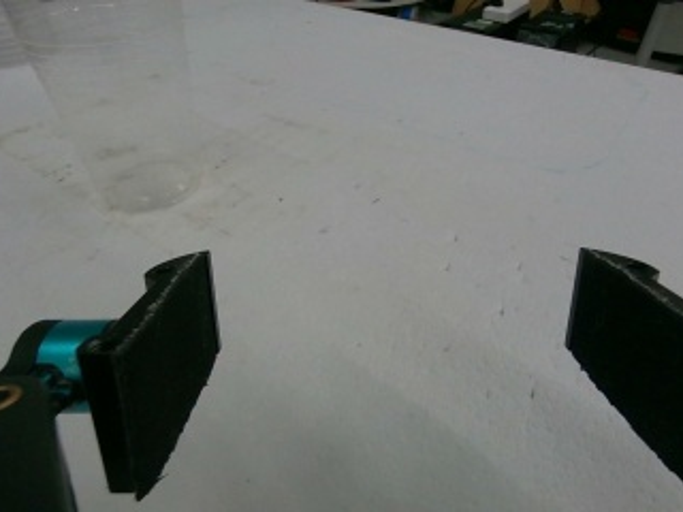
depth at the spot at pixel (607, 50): 204.2 cm
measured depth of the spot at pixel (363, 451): 12.8 cm
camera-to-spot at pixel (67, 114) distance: 18.6 cm
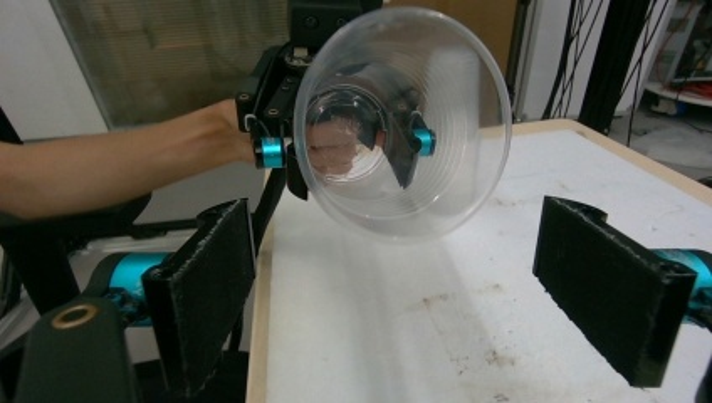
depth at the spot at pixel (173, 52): 213.0 cm
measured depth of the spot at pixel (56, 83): 213.3 cm
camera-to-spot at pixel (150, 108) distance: 226.3 cm
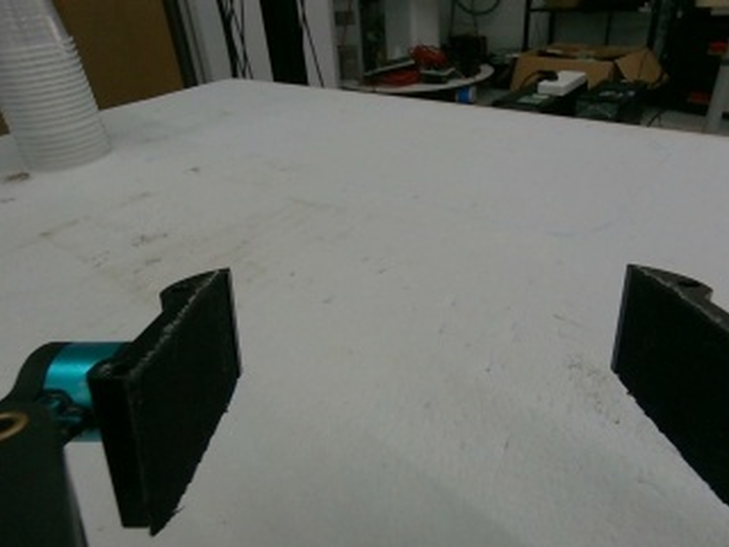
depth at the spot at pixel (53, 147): 40.8 cm
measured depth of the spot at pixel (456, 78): 246.1 cm
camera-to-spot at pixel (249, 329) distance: 21.4 cm
